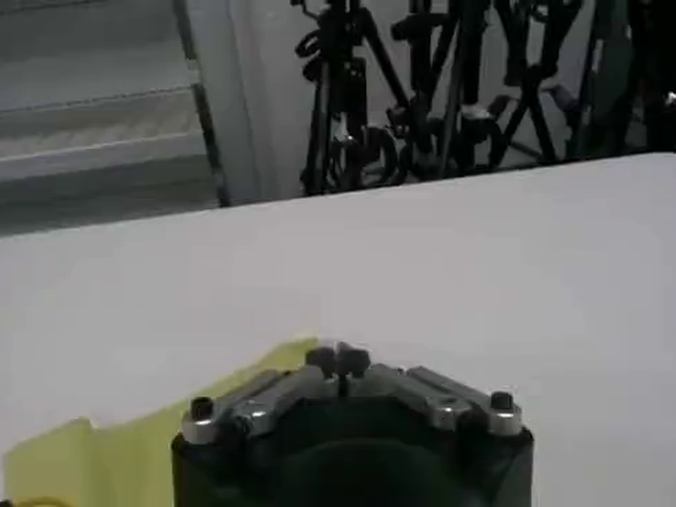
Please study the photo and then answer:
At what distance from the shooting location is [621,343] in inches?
8.62

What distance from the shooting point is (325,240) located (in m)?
0.324

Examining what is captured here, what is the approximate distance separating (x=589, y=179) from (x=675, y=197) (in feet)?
0.193

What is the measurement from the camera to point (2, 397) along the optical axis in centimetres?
21.9

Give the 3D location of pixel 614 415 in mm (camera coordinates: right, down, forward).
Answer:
(113, 66, 186)

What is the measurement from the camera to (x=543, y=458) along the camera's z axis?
0.173m

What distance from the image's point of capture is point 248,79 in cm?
125.6

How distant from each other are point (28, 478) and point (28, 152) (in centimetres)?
79.3

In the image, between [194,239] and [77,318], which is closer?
[77,318]

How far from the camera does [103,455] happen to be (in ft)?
0.615

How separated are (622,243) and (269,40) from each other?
3.770ft

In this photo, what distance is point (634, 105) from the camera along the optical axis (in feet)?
3.041

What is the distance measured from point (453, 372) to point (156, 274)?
202mm

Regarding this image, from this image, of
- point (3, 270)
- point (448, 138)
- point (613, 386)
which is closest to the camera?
point (613, 386)

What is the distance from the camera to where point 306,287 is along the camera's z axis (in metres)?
0.278

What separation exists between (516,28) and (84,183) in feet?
3.514

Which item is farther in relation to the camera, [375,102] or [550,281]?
[375,102]

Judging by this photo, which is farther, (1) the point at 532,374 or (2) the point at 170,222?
(2) the point at 170,222

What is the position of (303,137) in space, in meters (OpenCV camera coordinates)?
(-0.102, -0.340, 1.341)

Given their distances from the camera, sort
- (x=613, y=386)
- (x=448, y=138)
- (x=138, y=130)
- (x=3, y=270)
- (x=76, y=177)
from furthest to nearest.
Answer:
(x=76, y=177) → (x=448, y=138) → (x=138, y=130) → (x=3, y=270) → (x=613, y=386)

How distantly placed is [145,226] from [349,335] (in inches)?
8.47

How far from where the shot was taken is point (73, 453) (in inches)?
7.28

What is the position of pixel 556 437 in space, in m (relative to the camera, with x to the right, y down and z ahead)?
(0.086, 0.073, 0.180)
